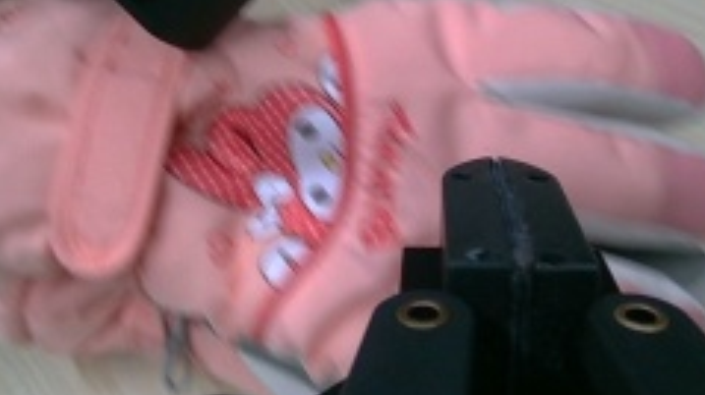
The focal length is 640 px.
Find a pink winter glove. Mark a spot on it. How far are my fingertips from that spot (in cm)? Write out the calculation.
Where the fingertips would meet: pixel (480, 199), depth ≈ 11.2 cm
Pink winter glove: pixel (202, 184), depth ≈ 15.9 cm
Forward = object depth − fingertip depth = 15.9 − 11.2 = 4.7 cm
Right of the fingertips ≈ -6.5 cm
Down from the fingertips ≈ -0.1 cm
Total distance = √(forward² + right² + down²) = √(4.7² + (-6.5)² + (-0.1)²) = 8.0 cm
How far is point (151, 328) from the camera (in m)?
0.190
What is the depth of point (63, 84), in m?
0.160
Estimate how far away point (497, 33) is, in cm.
15.5
